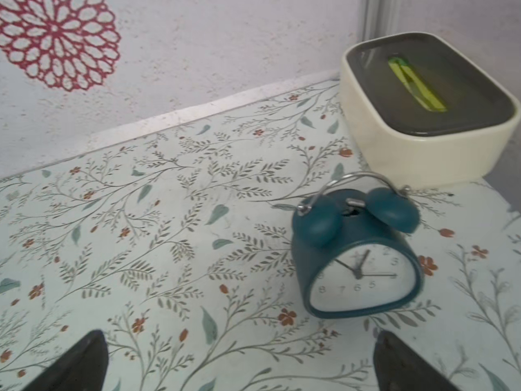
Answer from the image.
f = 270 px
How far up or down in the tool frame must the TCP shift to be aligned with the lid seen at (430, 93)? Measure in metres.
Up: 0.047m.
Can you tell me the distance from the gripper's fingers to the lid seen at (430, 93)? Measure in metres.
0.303m.
